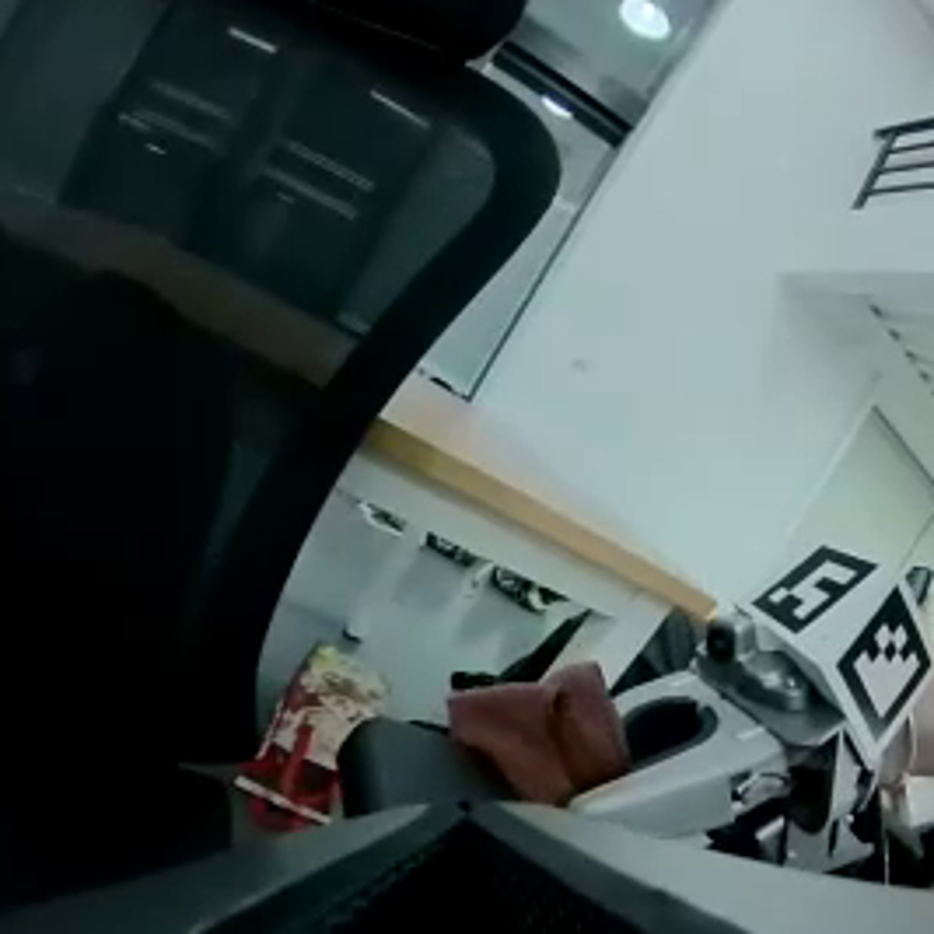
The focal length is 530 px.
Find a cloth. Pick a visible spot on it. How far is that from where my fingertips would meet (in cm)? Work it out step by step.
Where the fingertips would meet: pixel (499, 789), depth ~ 11.0 cm
Cloth: pixel (554, 736), depth ~ 22.0 cm
Forward = object depth - fingertip depth = 22.0 - 11.0 = 11.0 cm
Right of the fingertips ~ 3.2 cm
Down from the fingertips ~ 2.9 cm
Straight-line distance = sqrt(forward**2 + right**2 + down**2) = sqrt(11.0**2 + 3.2**2 + 2.9**2) = 11.8 cm
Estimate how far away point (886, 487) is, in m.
3.396
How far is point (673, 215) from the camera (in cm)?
245.1
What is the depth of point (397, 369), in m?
0.328
